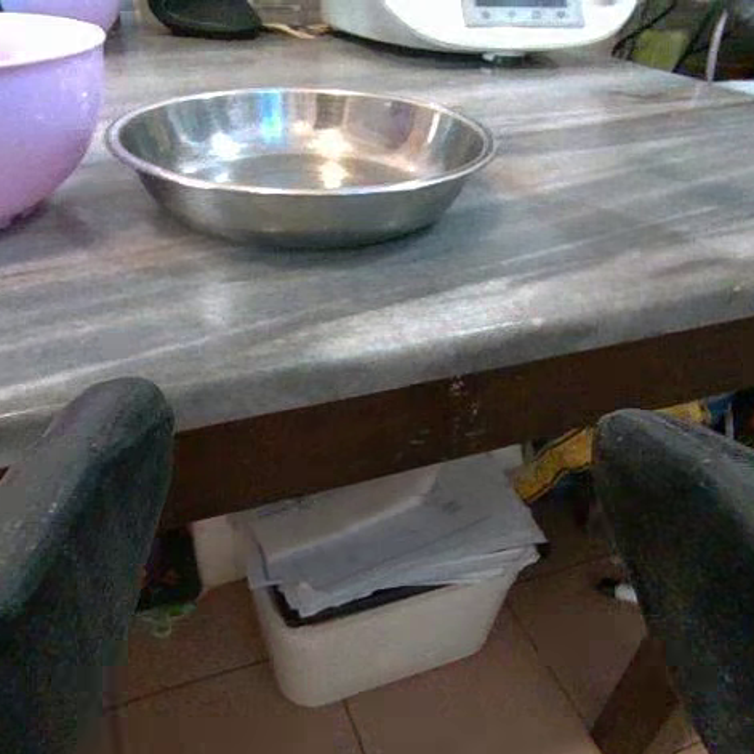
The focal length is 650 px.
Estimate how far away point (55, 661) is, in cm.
6.2
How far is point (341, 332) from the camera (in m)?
0.201
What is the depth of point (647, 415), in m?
0.092
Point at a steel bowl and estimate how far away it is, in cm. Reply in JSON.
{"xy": [303, 159], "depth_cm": 30.4}
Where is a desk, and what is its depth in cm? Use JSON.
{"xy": [349, 322], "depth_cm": 20.7}
